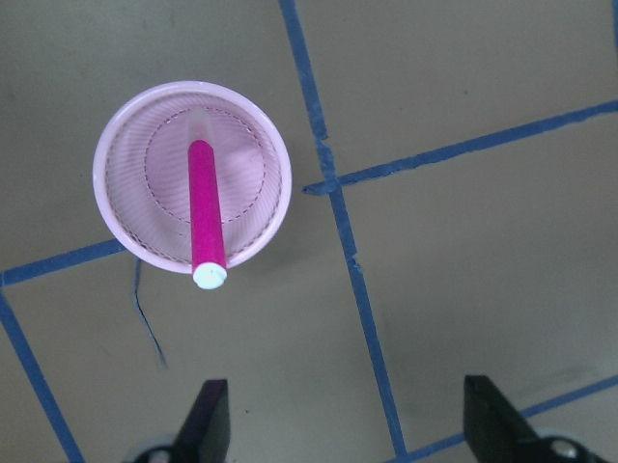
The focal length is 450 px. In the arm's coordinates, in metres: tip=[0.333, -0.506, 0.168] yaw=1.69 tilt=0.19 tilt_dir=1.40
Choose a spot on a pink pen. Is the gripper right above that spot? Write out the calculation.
Pink pen: pixel (209, 265)
Going straight down, the gripper lands at: (285, 273)
Offset right in the picture ~ -0.047 m
Offset up in the picture ~ 0.037 m
Picture right, in the arm's axes = (cos(yaw), sin(yaw)) = (cos(1.69), sin(1.69)) = (-0.119, 0.993)
Picture up, in the arm's axes = (-sin(yaw), cos(yaw)) = (-0.993, -0.119)
Move = offset right * picture right + offset up * picture up = -0.047 * (-0.119, 0.993) + 0.037 * (-0.993, -0.119) = (-0.031, -0.051) m
Goal = tip + move = (0.333, -0.506) + (-0.031, -0.051) = (0.302, -0.557) m
Distance to move = sqrt((-0.031)**2 + (-0.051)**2) = 0.060 m
Lined up (within 0.02 m)? 0.060 >= 0.02, so no
